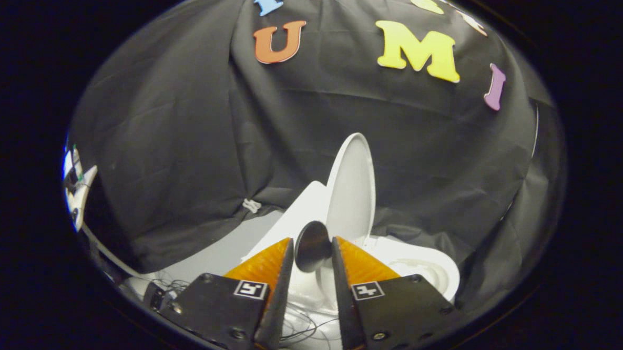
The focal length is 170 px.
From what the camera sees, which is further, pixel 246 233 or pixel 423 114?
pixel 246 233

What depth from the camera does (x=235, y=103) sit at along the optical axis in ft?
3.094

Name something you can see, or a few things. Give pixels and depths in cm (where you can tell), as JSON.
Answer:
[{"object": "bowl", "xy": [423, 267], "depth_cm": 37.7}, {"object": "toilet", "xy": [299, 212]}, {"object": "dark round knob", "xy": [313, 246]}]

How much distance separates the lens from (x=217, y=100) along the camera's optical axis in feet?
2.716

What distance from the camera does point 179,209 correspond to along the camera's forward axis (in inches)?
32.78

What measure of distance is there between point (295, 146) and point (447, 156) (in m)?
0.909

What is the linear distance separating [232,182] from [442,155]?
1.368 m

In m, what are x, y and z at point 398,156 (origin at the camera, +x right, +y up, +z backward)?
(0.466, 0.111, -0.818)

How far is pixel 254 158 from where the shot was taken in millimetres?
1187

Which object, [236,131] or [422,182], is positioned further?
[236,131]

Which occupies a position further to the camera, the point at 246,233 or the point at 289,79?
the point at 246,233

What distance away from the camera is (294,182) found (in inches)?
48.49

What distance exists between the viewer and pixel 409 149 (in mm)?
769

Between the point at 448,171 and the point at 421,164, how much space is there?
0.184 metres

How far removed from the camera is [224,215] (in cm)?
114.1

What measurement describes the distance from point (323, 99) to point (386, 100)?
0.331 meters

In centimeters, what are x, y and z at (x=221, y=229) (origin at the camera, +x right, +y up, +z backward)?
(-65.7, -45.1, -103.9)

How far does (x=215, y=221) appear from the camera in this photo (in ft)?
3.510
